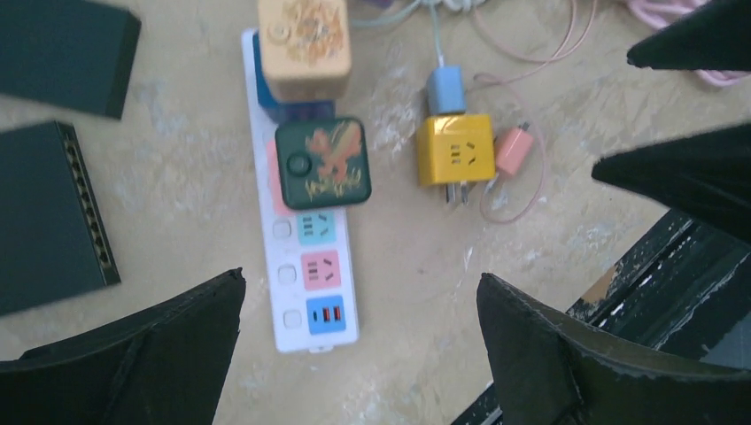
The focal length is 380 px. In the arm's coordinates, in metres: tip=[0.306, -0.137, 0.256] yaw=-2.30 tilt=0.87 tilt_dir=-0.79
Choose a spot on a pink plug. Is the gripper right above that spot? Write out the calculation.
Pink plug: pixel (512, 146)
Going straight down, the gripper lands at: (355, 245)
Offset right in the image ≈ 0.146 m
Offset up in the image ≈ 0.094 m
Image right, in the arm's axes = (cos(yaw), sin(yaw)) = (cos(-2.30), sin(-2.30)) = (-0.666, -0.746)
Image up, in the arm's axes = (-sin(yaw), cos(yaw)) = (0.746, -0.666)
Move = offset right × image right + offset up × image up = 0.146 × (-0.666, -0.746) + 0.094 × (0.746, -0.666) = (-0.027, -0.172) m
New position = tip + move = (0.306, -0.137) + (-0.027, -0.172) = (0.279, -0.309) m
Length of the move = √((-0.027)² + (-0.172)²) = 0.174 m
Lined up (within 0.02 m)? 0.174 ≥ 0.02, so no
